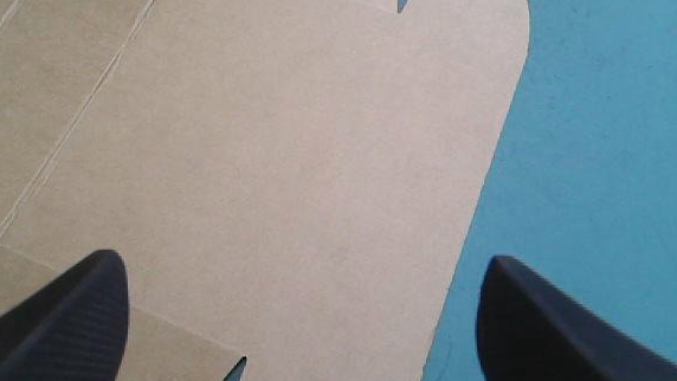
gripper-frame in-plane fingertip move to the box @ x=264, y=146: 2 cm to the left / 7 cm down
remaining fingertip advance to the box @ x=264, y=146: 28 cm
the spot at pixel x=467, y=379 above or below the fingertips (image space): below
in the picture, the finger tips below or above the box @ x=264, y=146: below
